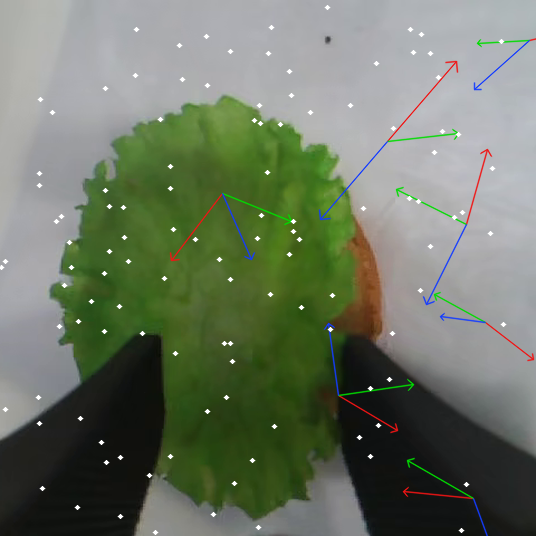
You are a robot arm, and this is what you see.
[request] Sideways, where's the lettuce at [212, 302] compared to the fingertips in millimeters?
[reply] 12 millimetres left
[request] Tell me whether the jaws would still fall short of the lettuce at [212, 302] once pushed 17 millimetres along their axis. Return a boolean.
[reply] True
